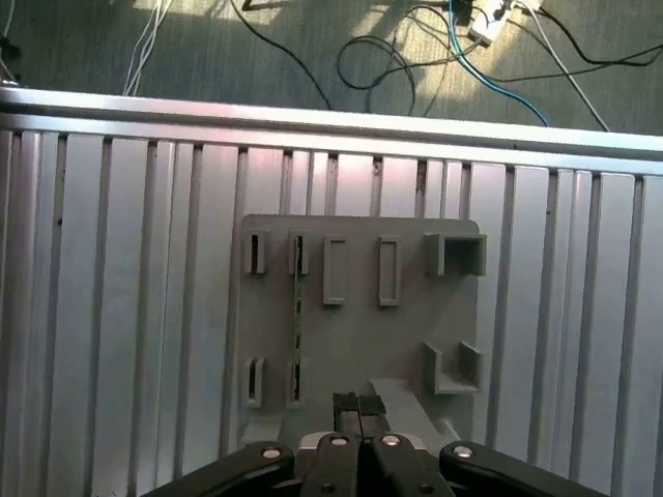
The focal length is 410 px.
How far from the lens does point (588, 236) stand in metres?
0.370

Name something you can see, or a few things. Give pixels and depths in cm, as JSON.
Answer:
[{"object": "grey holder block", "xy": [357, 342], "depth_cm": 35.7}]

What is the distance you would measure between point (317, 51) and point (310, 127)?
3.121ft

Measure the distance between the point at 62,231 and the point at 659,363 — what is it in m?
0.548

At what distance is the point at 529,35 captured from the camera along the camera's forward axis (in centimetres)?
119.5

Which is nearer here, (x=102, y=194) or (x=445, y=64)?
(x=102, y=194)

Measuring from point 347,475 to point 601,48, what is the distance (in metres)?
1.521

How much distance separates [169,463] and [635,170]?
0.494 m

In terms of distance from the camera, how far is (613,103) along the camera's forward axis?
1.211 meters

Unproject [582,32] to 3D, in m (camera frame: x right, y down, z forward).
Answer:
(0.748, -0.657, 1.199)

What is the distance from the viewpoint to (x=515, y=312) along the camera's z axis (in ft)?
1.202

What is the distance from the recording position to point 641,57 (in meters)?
1.209

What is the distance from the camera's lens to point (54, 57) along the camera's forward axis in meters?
1.182

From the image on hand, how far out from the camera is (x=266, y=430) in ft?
1.102

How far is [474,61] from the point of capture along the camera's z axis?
119.3 centimetres

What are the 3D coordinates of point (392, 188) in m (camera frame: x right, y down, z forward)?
(0.055, -0.058, 0.364)

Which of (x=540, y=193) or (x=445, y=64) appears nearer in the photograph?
(x=540, y=193)
